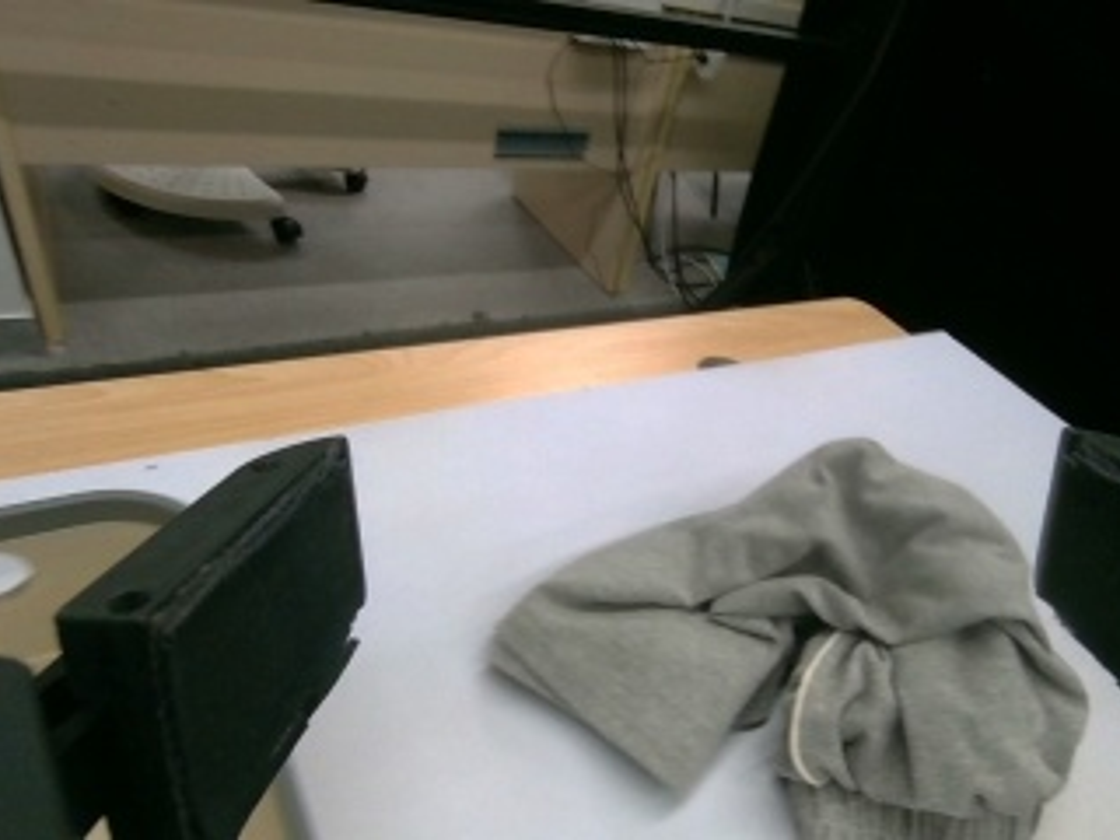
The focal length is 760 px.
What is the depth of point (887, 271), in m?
1.552
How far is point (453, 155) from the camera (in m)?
1.513
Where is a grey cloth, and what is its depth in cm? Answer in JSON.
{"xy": [824, 603], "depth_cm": 33.8}
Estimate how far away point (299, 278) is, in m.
1.647
